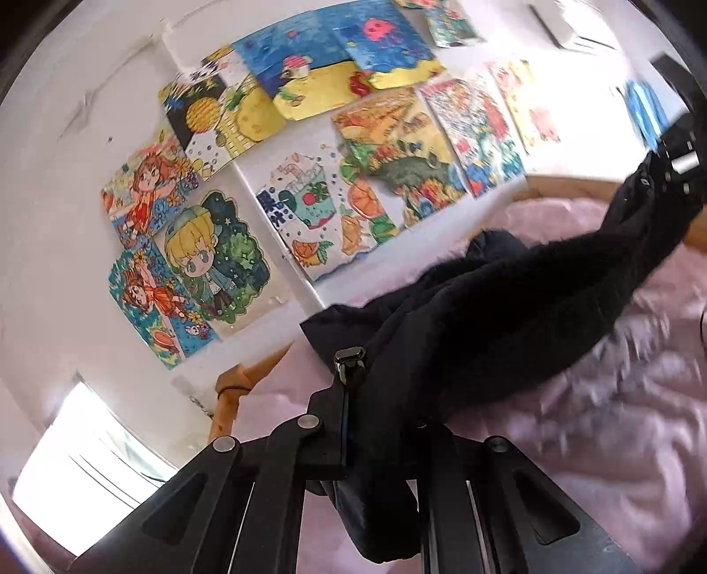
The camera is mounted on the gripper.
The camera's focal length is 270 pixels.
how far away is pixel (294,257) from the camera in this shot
around 66.7 centimetres
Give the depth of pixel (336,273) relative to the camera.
around 70.8 centimetres
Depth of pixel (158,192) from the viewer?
around 49.9 centimetres
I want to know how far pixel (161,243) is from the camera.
around 55.0 centimetres
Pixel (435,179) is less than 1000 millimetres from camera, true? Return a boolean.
true
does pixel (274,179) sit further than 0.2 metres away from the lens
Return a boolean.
true
